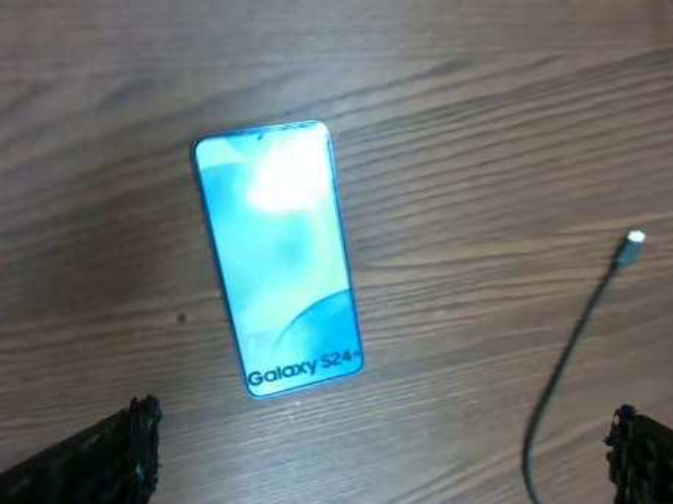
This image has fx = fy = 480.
Prompt: How much farther forward along the approach axis is the phone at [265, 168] than the fingertips? Reply in plain English.
Response: Approx. 19.5 cm.

Prompt: Tell me the sideways offset of the phone relative to the end effector. Reply in plain English.
Response: 7.0 cm to the left, roughly.

Prompt: For the gripper to line up with the phone, what vertical move in the gripper frame is needed? Reply in plain English.
Response: Jog 0.3 cm up.

